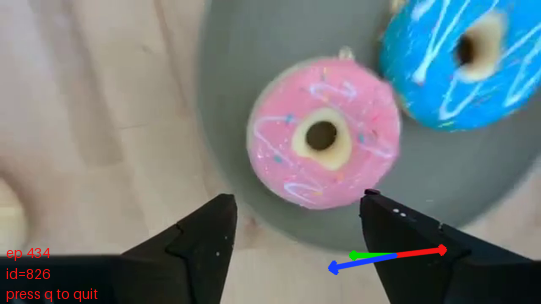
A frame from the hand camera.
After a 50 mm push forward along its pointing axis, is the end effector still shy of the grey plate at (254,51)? yes
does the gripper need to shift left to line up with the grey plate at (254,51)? yes
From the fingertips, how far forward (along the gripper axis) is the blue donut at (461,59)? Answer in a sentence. Moving straight along its axis, the tool tip reaches the level of the blue donut at (461,59) after 41 mm.
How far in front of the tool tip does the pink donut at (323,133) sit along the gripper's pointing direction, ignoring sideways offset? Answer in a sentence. Moving straight along its axis, the tool tip reaches the level of the pink donut at (323,133) after 37 mm.
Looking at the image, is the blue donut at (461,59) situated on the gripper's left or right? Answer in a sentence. Relative to the gripper, the blue donut at (461,59) is on the right.
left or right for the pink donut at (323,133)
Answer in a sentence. In the photo, the pink donut at (323,133) is found to the right of the gripper.
